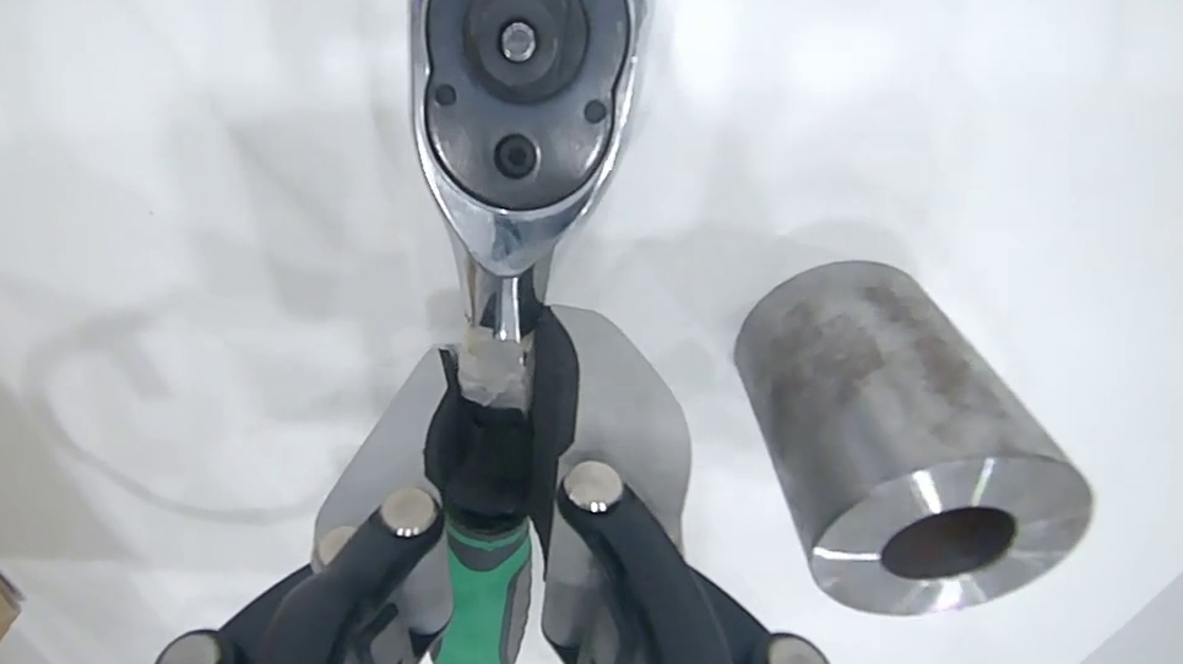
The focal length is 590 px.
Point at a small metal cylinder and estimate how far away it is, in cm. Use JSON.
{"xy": [926, 490], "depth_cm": 7.8}
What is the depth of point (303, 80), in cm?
9.7
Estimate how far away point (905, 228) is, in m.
0.106
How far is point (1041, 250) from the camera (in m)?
0.107
